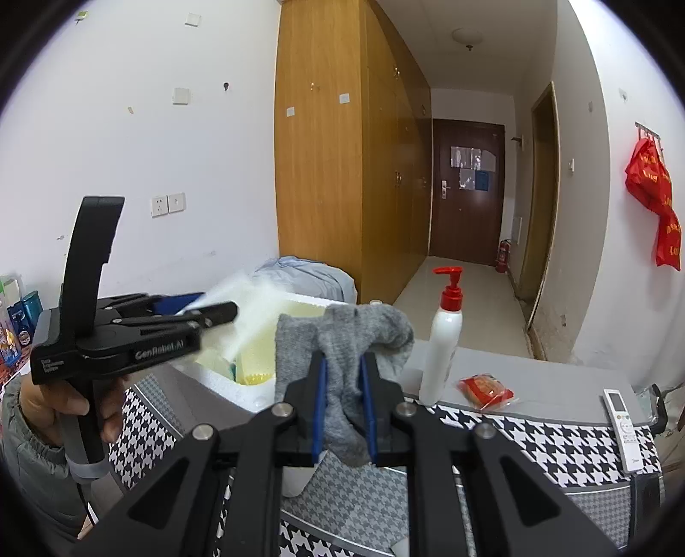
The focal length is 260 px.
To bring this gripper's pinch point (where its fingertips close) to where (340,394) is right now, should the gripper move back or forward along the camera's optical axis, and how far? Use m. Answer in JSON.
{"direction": "back", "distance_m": 0.024}

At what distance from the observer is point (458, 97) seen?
266.0 centimetres

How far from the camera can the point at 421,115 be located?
7.842 ft

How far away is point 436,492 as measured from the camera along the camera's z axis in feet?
0.141

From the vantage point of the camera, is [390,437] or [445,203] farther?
[445,203]

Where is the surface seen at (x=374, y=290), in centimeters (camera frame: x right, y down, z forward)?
(21.3, -0.9, 177.5)

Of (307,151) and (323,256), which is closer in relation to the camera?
(307,151)

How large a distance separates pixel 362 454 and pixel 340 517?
7.30 inches

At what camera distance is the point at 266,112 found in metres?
1.274

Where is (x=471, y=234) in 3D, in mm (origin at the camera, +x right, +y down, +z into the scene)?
(1816, -808, 3349)

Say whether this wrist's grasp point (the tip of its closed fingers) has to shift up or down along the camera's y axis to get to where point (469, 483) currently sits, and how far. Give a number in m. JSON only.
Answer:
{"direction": "down", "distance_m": 0.018}

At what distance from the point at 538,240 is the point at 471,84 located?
2289mm

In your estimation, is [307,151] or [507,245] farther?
[507,245]

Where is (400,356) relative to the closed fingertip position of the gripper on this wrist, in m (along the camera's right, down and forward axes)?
(0.031, -0.001, 0.010)

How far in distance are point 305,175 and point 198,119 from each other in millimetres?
708

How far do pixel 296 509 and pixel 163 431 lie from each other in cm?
22.4

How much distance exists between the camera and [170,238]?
984 mm

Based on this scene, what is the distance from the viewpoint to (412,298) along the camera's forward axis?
2425 mm

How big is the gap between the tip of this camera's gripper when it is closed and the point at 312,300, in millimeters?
182

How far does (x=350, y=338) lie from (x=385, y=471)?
23.5 centimetres

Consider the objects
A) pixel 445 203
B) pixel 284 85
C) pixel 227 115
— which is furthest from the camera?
pixel 445 203

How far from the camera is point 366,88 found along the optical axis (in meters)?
1.132

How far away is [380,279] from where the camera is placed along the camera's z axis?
6.051 feet

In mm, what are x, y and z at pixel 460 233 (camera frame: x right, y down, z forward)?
(1668, -825, 3422)

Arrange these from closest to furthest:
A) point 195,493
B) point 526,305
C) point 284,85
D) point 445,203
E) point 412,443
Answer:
point 195,493 < point 412,443 < point 284,85 < point 526,305 < point 445,203

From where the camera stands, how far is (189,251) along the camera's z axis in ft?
3.573

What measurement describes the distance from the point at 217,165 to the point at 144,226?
0.495 metres
